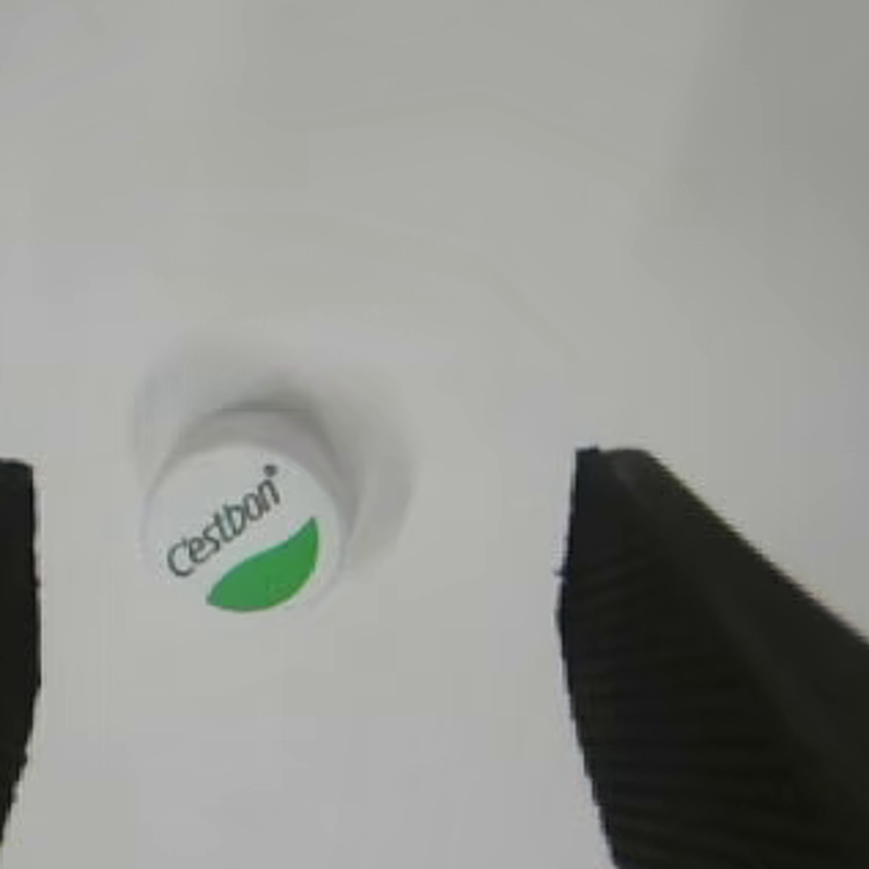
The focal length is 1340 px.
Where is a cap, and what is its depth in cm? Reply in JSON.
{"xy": [297, 571], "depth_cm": 20.0}
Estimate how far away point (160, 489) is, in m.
0.201
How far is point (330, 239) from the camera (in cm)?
19.6
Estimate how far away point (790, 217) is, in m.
0.187
